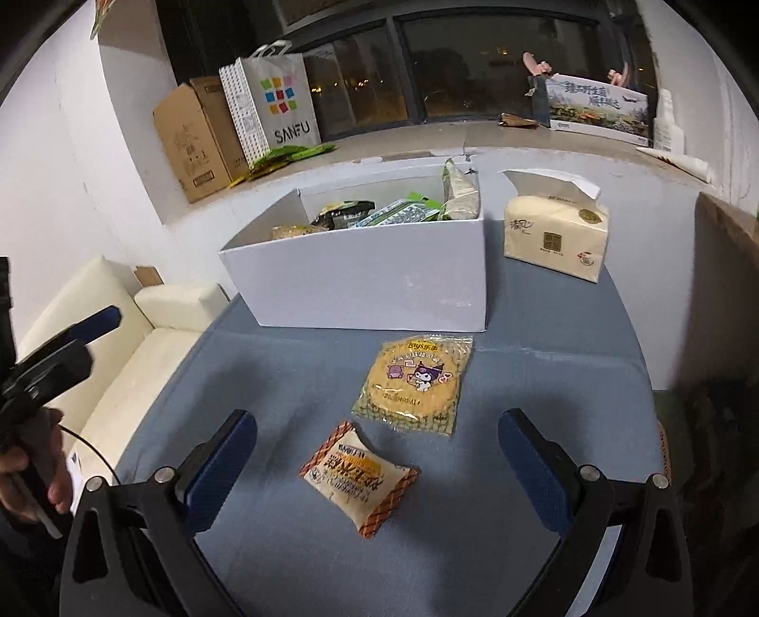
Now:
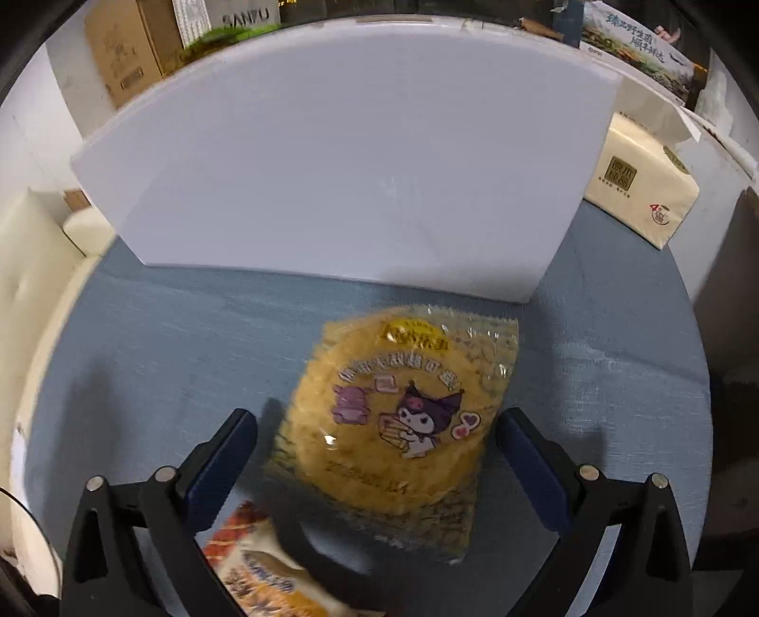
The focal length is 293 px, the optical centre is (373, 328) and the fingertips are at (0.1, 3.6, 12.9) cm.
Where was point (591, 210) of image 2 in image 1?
[539, 270]
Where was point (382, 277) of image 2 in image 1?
[407, 326]
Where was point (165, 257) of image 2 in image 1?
[276, 320]
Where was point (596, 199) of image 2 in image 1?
[541, 262]
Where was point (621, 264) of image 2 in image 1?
[555, 298]
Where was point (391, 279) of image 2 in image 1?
[410, 328]
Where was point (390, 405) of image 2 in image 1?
[411, 371]
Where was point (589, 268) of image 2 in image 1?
[528, 306]
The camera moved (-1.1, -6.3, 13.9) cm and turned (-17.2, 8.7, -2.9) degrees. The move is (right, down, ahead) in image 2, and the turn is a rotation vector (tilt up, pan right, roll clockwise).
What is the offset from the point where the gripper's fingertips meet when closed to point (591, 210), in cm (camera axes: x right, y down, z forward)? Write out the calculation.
In image 1: (539, 270)
Lens distortion: too large to triangulate
Depth by eye: about 17.1 cm
Right of the camera: about 17.4 cm
Down from the camera: about -9.4 cm
Offset = (right, down, depth) - fingertips = (17.4, -9.4, 17.1) - (0.1, 3.6, 12.9) = (17.3, -13.0, 4.2) cm
If I closed now, would that point be between the fingertips? no
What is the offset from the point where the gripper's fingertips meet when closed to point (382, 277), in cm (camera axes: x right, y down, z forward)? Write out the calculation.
In image 1: (407, 326)
Lens distortion: small
Without the rotation = (407, 326) rotated by (17.2, -8.7, 2.9) degrees = (365, 236)
Disparity in y = 236 - 277 = -41 px
Pixels from centre = 236 - 328 = -92 px
Depth = (focal length * move down - pixels from centre * move ahead) / disparity = (293 * (-6.3) - (-92) * 13.9) / (-41) = (-1845.9 - (-1278.8)) / (-41) = -567.1 / (-41) = 13.8 cm
Right of the camera = (x - centre x) * depth / focal length = (382 - 373) * 13.8 / 293 = 0.4 cm
Down from the camera = (y - centre y) * depth / focal length = (277 - 328) * 13.8 / 293 = -2.4 cm
Offset = (right, down, depth) - fingertips = (0.4, -2.4, 13.8) - (0.1, 3.6, 12.9) = (0.3, -6.0, 0.9) cm
If I closed now, would that point be between the fingertips? no
